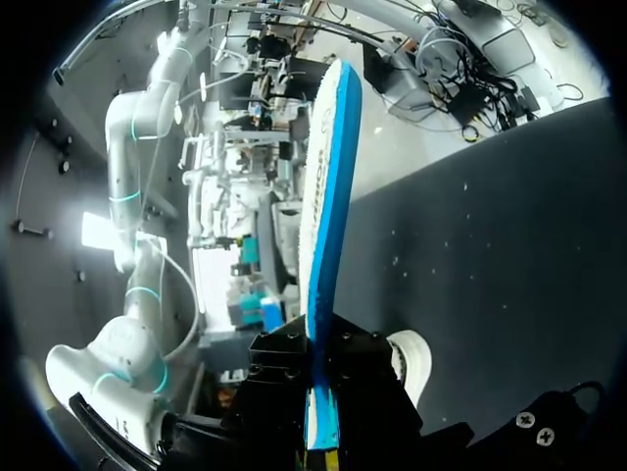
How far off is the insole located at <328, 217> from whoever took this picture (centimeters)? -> Around 7.2 cm.
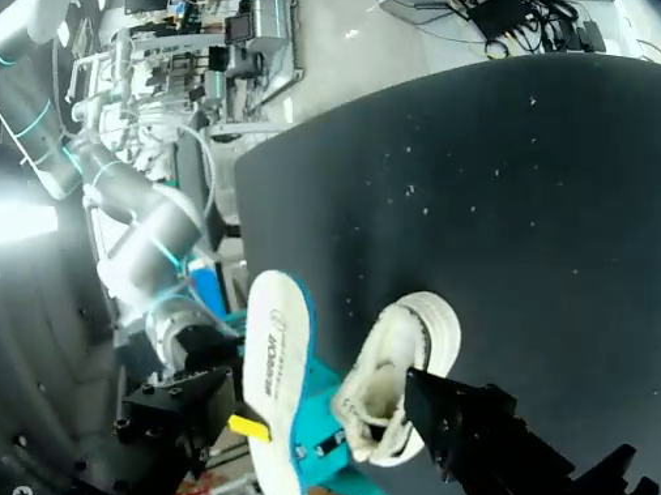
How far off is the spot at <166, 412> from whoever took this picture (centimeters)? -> Around 5.5 cm.
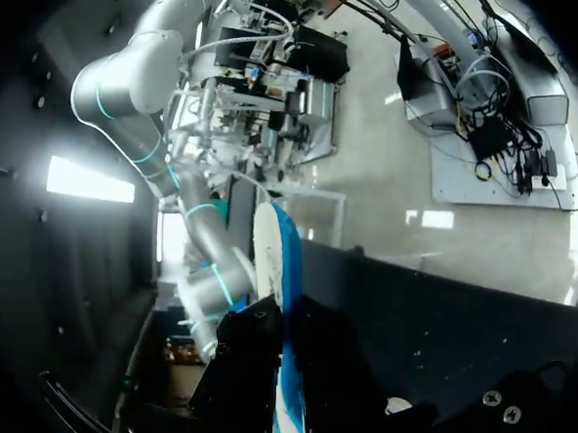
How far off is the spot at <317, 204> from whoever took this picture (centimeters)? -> Around 192.8 cm.
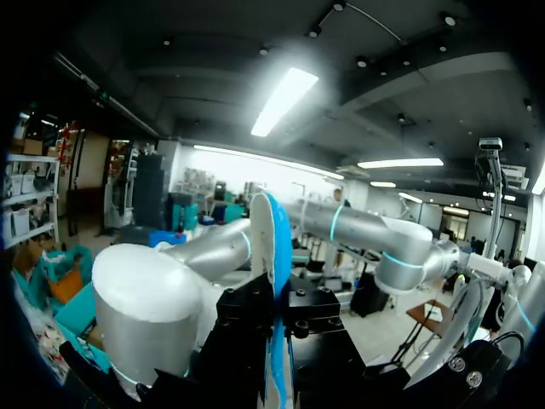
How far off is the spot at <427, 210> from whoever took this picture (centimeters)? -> Around 420.7 cm.
